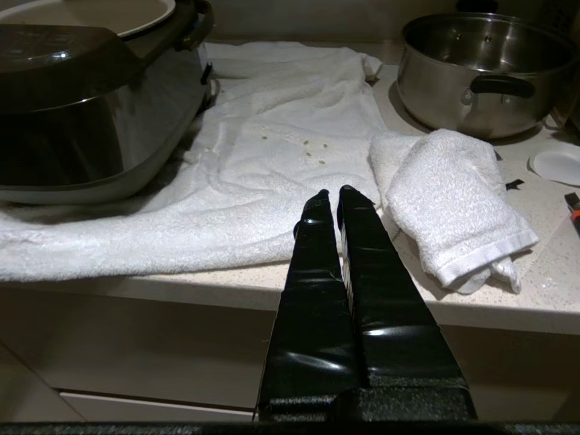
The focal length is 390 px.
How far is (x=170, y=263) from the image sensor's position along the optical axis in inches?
16.21

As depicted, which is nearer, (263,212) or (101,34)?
(101,34)

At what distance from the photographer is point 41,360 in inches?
25.13

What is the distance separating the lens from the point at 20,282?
43.2 cm

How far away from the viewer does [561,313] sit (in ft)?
1.252

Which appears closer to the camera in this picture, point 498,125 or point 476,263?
point 476,263

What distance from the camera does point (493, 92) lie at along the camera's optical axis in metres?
0.458

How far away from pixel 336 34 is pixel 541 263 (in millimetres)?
595

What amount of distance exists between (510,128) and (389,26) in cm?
35.2

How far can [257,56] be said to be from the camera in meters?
0.752

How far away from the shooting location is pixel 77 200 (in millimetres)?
443

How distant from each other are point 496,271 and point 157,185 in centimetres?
41.4

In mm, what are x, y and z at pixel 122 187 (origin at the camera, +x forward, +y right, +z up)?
(440, -185, 33)

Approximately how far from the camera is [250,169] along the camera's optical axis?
517 millimetres

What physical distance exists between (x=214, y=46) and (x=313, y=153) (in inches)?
15.89

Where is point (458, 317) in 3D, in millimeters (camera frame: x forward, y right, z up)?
(397, 177, -105)

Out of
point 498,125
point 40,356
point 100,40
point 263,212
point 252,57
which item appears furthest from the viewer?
point 252,57

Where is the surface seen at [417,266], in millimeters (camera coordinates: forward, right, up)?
(398, 134, -51)

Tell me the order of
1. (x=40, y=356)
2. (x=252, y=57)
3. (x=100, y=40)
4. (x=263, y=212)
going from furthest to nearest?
(x=252, y=57), (x=40, y=356), (x=263, y=212), (x=100, y=40)

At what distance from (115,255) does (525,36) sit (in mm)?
698

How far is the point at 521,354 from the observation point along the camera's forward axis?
44.9 cm

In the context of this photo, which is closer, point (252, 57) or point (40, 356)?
point (40, 356)

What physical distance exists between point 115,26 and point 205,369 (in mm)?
532
